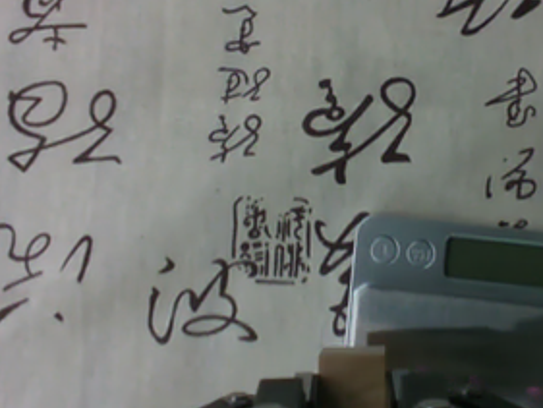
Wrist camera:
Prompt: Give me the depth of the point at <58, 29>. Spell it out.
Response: thirty-two centimetres

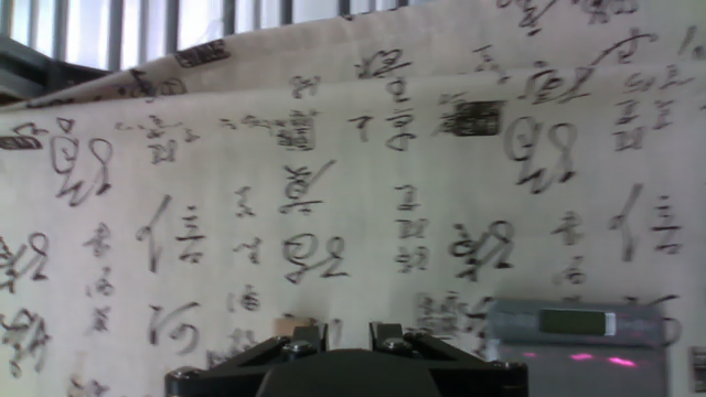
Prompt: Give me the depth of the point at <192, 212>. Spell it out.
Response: thirty-three centimetres

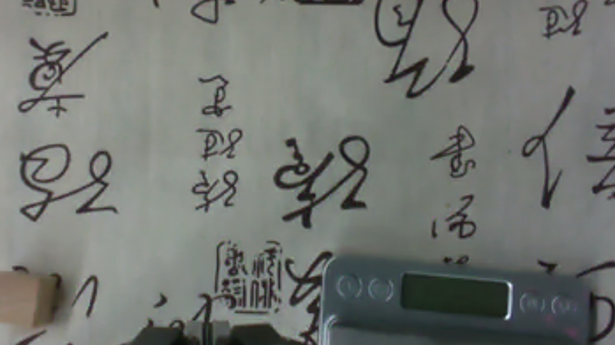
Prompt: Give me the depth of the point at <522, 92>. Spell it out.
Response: thirty-four centimetres

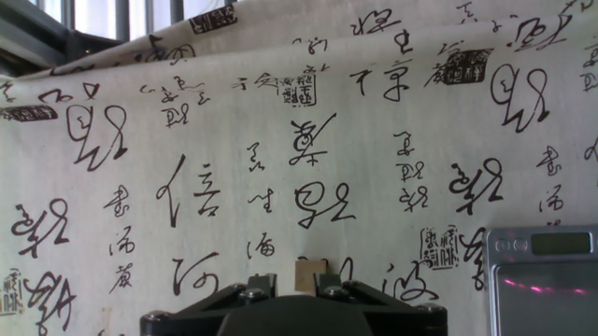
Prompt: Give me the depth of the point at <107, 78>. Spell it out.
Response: twenty-five centimetres

